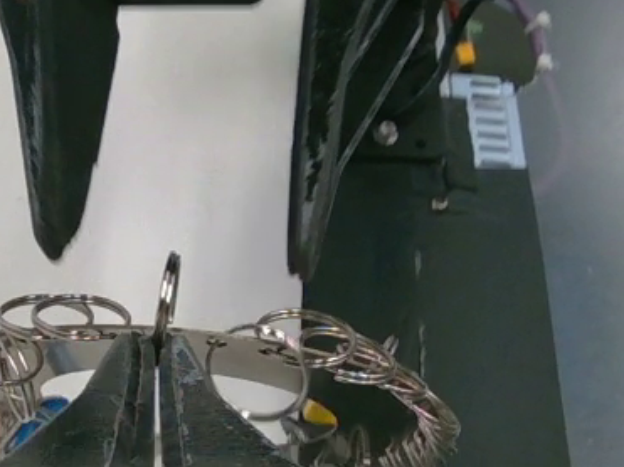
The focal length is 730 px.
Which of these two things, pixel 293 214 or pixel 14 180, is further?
pixel 14 180

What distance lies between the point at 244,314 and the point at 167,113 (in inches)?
5.82

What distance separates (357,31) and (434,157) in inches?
12.67

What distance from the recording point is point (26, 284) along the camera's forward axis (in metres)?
0.387

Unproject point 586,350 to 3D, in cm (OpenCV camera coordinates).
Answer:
(13.7, 6.1, 40.6)

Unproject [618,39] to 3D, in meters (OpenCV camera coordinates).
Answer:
(0.194, -0.126, 0.525)

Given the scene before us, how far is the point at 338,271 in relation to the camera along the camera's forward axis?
0.412m

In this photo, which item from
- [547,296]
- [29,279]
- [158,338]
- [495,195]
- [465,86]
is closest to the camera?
[158,338]

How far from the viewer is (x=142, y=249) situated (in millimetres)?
406

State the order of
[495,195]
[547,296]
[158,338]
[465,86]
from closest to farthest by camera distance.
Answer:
1. [158,338]
2. [547,296]
3. [495,195]
4. [465,86]

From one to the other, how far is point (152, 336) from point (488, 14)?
0.448 m

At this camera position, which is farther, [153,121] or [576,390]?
[153,121]

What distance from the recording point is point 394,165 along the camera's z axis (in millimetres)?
452

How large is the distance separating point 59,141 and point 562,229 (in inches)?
13.94

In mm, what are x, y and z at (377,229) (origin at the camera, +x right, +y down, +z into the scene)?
(35, -2, 428)

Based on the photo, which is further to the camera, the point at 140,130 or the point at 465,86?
the point at 465,86

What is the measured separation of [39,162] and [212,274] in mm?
264

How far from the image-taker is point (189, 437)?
0.088 m

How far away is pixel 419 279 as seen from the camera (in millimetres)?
415

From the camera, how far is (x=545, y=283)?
42.4 cm

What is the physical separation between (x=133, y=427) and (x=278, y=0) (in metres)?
0.465

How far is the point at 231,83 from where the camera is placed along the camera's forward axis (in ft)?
1.563

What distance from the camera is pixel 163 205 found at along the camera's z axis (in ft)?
1.388
